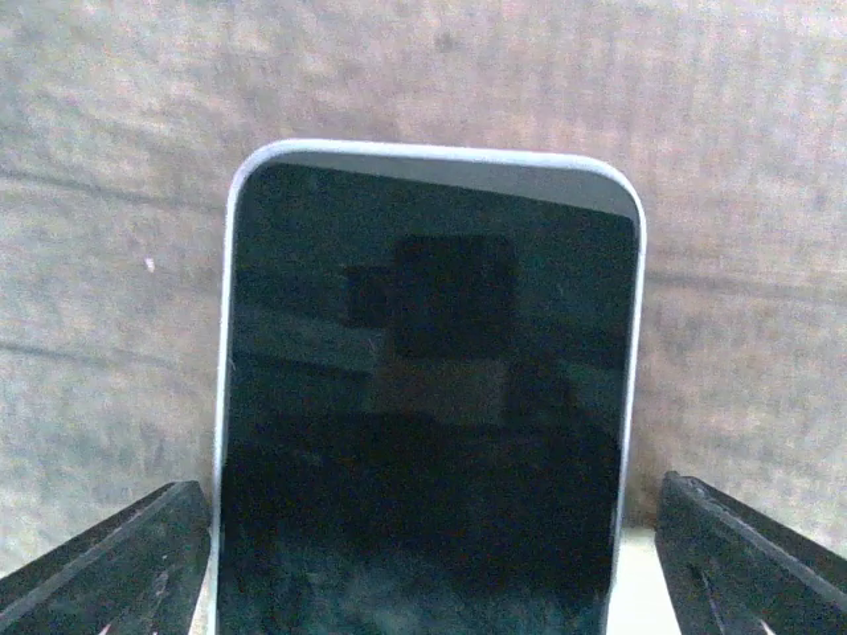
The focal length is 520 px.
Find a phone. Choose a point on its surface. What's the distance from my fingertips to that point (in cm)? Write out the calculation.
Where the fingertips would meet: pixel (432, 510), depth: about 9.5 cm
Phone: pixel (430, 311), depth: about 8.7 cm
Forward = object depth - fingertip depth = 8.7 - 9.5 = -0.8 cm
Right of the fingertips: about 0.0 cm
Down from the fingertips: about -3.6 cm
Straight-line distance = sqrt(forward^2 + right^2 + down^2) = sqrt((-0.8)^2 + 0.0^2 + (-3.6)^2) = 3.7 cm
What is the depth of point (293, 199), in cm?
8.8
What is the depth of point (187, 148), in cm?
9.4
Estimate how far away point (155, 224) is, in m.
0.10
